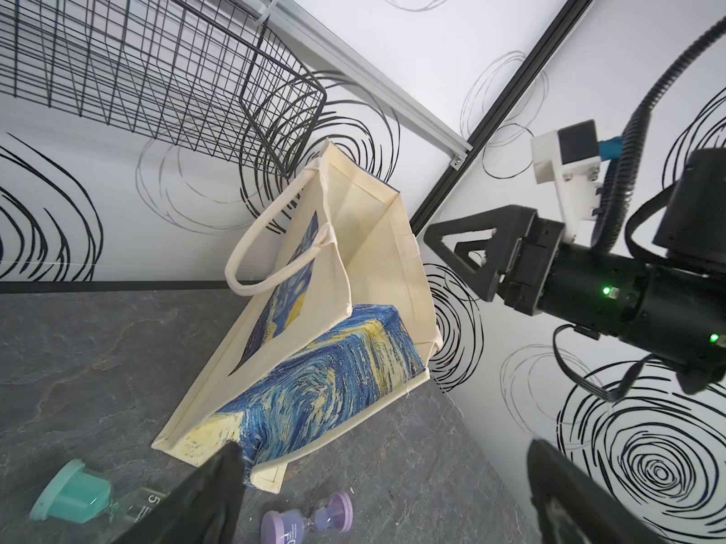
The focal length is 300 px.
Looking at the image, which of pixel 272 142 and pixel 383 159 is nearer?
pixel 272 142

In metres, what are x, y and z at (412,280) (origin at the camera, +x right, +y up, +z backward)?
(0.072, -0.012, -0.435)

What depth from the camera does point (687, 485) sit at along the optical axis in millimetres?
465

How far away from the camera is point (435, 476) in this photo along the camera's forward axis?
0.539 meters

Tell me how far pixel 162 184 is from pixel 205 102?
0.423ft

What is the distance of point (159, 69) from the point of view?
366 millimetres

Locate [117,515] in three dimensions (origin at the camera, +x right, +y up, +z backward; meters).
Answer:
(-0.230, -0.216, -0.303)

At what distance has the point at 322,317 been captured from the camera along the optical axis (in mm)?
253

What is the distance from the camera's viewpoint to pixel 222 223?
1.794ft

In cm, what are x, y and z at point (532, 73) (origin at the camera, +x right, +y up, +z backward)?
(36.3, 39.5, -62.5)

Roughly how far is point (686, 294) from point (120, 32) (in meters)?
0.529

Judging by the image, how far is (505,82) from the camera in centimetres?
64.4

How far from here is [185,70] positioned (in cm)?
37.8

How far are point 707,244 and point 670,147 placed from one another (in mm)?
500

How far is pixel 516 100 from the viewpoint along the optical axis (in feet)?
2.143

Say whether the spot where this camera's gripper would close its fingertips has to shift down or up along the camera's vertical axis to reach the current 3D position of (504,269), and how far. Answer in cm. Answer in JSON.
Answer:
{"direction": "up", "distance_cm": 5.3}

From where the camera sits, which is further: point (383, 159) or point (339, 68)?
point (383, 159)

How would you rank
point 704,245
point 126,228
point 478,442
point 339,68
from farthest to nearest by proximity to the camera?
point 478,442 → point 126,228 → point 339,68 → point 704,245

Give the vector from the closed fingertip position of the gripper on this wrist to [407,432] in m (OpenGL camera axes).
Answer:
(0.080, -0.238, -0.482)

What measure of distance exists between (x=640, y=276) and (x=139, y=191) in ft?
1.867

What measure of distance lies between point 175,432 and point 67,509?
0.325ft

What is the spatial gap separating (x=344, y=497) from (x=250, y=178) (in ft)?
1.523

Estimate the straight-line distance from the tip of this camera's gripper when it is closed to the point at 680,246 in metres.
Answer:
0.210

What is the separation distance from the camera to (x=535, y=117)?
24.99 inches

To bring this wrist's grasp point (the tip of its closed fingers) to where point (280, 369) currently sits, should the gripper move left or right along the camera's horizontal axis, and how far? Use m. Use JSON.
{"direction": "left", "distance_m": 0.089}

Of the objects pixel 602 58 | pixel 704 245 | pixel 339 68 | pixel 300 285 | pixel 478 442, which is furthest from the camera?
pixel 478 442

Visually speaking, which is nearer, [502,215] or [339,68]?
[502,215]
